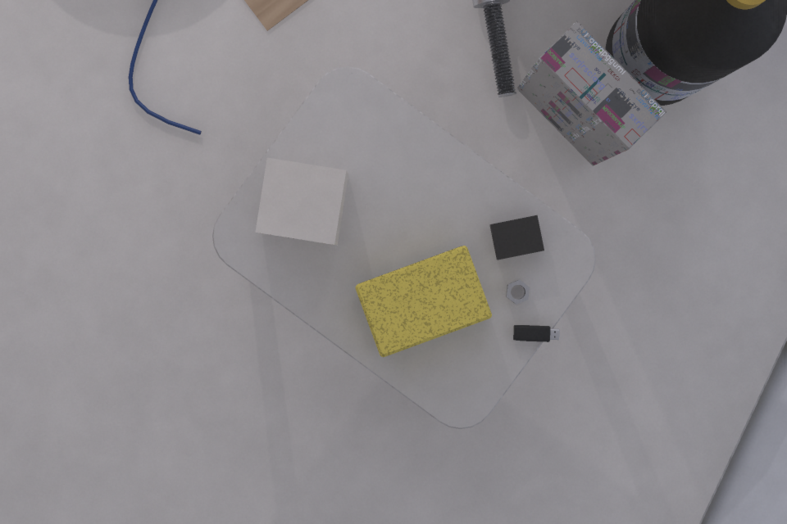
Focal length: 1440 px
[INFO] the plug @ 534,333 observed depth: 106.4 cm.
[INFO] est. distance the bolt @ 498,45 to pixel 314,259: 24.7 cm.
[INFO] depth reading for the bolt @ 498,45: 117.1 cm.
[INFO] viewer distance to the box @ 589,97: 100.9 cm.
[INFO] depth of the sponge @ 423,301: 103.6 cm.
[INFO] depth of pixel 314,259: 107.1 cm.
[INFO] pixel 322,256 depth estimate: 107.1 cm.
